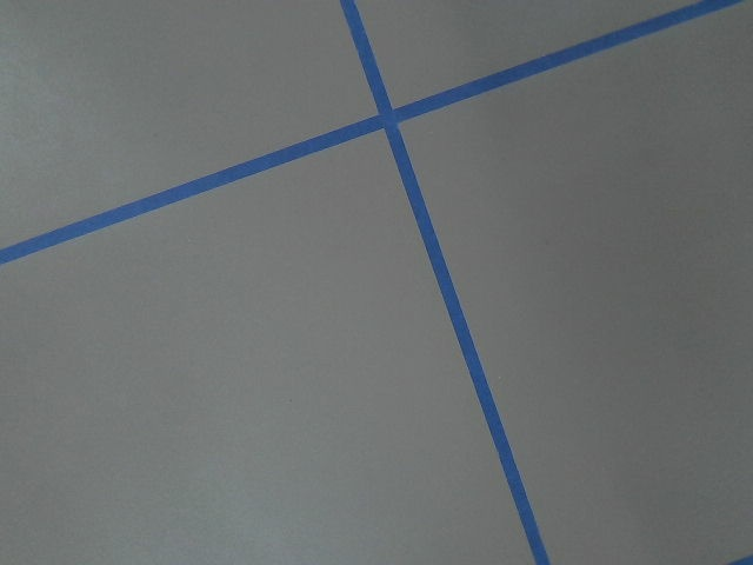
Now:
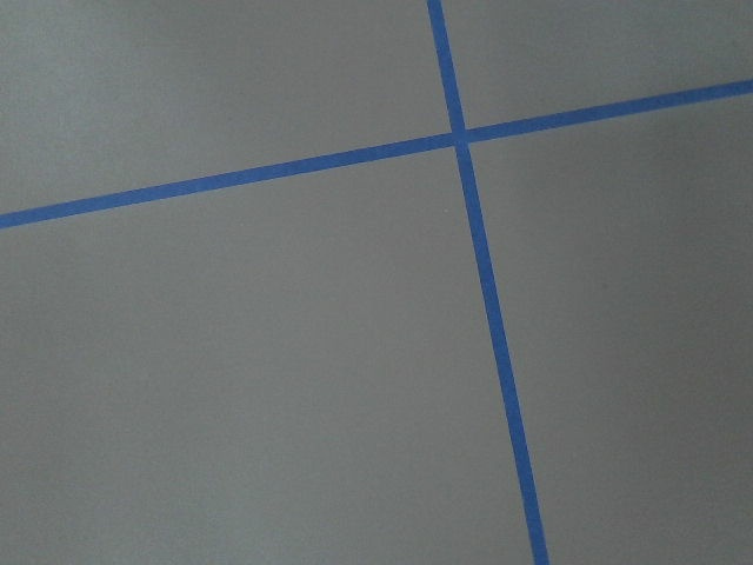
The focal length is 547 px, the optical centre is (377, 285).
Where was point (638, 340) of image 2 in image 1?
[585, 290]
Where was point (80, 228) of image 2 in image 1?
[30, 270]
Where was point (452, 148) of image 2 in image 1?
[382, 131]
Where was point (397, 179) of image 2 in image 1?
[333, 171]
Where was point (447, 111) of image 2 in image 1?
[371, 93]
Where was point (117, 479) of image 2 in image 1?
[119, 498]
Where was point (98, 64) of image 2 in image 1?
[9, 99]
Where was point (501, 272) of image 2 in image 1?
[448, 246]
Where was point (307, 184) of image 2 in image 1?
[245, 189]
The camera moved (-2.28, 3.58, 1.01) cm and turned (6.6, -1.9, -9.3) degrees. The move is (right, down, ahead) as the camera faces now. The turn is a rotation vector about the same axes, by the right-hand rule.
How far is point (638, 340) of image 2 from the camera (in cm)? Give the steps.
In image 1: (585, 290)
Lens distortion: small
Corrected for the turn = (585, 290) rotated by (-6.6, 1.9, 9.3) degrees = (600, 390)
Disparity in y = 390 − 340 = 50 px
Pixels from centre = 390 − 285 = 105 px
Depth = (focal length × move down − pixels from centre × move ahead) / disparity = (547 × 3.58 − 105 × 1.01) / 50 = (1958.26 − 106.05) / 50 = 1852.21 / 50 = 37.0 cm
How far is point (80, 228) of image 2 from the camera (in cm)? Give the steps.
In image 1: (30, 270)
Lens distortion: small
Corrected for the turn = (30, 270) rotated by (-6.6, 1.9, 9.3) degrees = (57, 279)
Disparity in y = 279 − 228 = 51 px
Pixels from centre = 279 − 285 = -6 px
Depth = (focal length × move down − pixels from centre × move ahead) / disparity = (547 × 3.58 − (-6) × 1.01) / 51 = (1958.26 − (-6.06)) / 51 = 1964.32 / 51 = 38.5 cm
